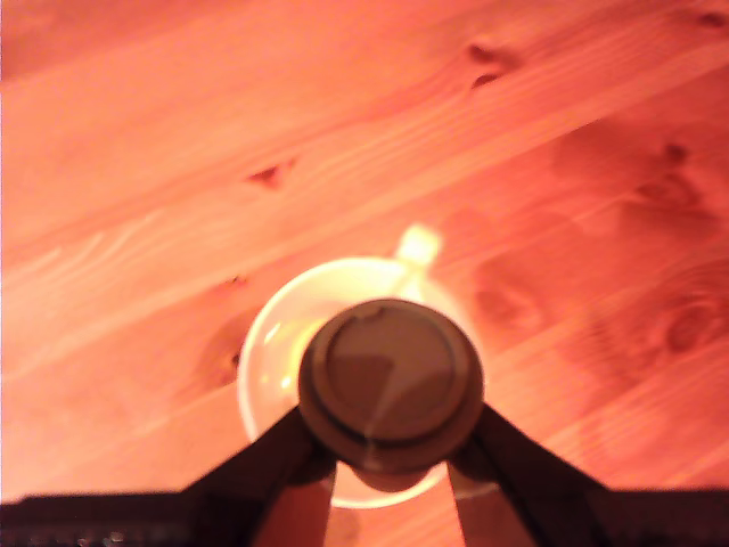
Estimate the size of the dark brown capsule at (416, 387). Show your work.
Real span ≈ 3.4 cm
Opposite edges: (299, 387), (483, 387)
Apparent span = 483 − 299 = 184 px
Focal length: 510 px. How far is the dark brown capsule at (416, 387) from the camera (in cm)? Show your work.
Distance from the camera = focal length × real span / apparent span = 510 × 3.4 / 184 = 9.4 cm
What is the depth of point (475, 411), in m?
0.09
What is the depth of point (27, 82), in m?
0.26
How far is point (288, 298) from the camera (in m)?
0.18
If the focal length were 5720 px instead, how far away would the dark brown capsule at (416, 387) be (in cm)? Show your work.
Distance from the camera = focal length × real span / apparent span = 5720 × 3.4 / 184 = 105.7 cm
